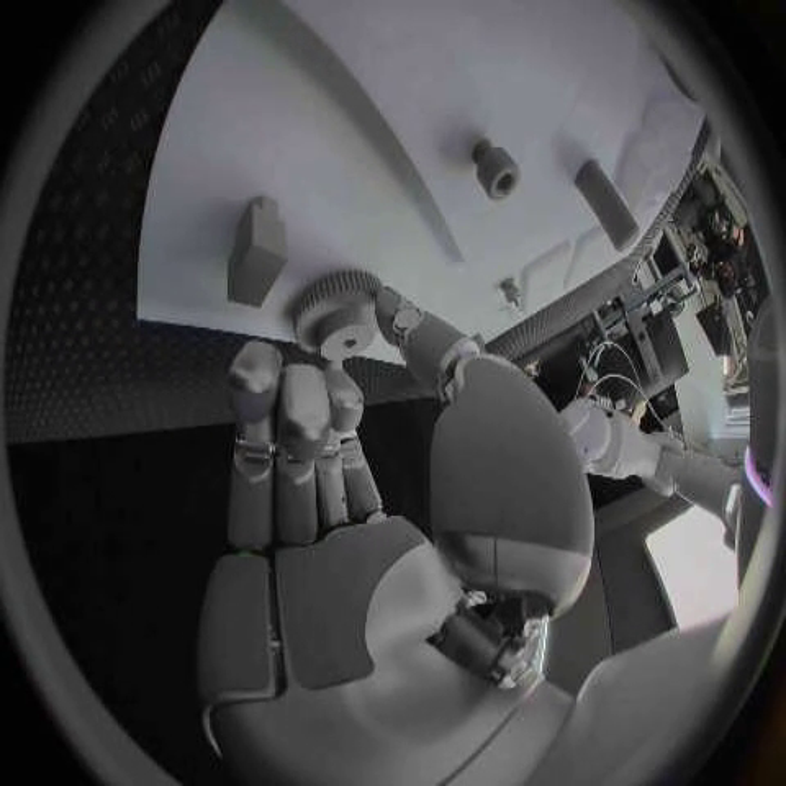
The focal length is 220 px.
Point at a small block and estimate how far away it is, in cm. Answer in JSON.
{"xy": [256, 248], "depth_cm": 4.9}
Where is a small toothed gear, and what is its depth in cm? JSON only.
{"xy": [334, 310], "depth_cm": 11.1}
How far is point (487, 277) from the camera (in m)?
0.160
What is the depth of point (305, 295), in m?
0.108
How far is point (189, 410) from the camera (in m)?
0.154
